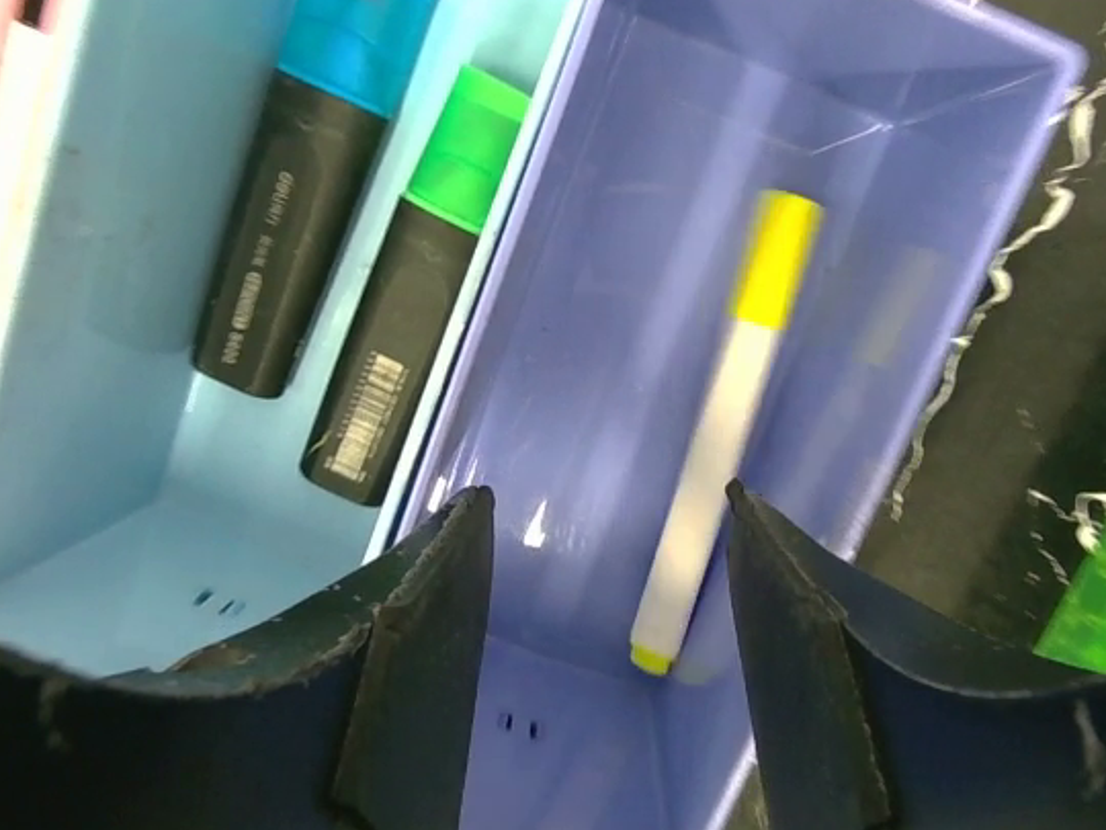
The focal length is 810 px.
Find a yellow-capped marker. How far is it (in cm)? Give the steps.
Location: (785, 226)
Edges: (645, 671), (796, 194)
Span in the image = sqrt((796 - 645)^2 + (671 - 194)^2) = 500 px
True span: about 12.3 cm
Depth = focal length * true span / span in the image = 810 * 12.3 / 500 = 19.9 cm
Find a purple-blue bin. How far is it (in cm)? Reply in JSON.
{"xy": [750, 56], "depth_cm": 18.4}
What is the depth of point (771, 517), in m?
0.13
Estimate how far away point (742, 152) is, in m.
0.19
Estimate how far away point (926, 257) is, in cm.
14.5
